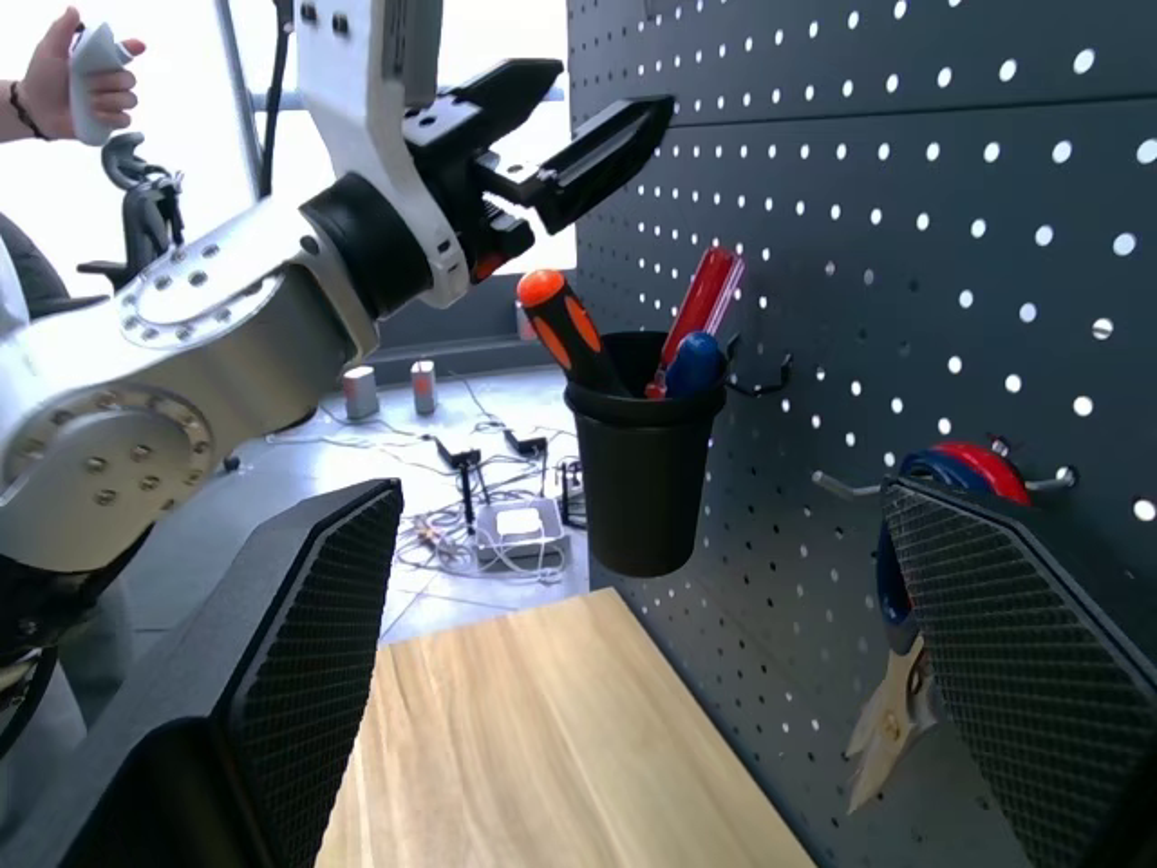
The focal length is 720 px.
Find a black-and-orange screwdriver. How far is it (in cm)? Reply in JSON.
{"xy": [563, 331], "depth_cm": 30.9}
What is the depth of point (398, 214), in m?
0.226
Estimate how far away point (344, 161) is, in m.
0.230
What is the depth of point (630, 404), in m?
0.315
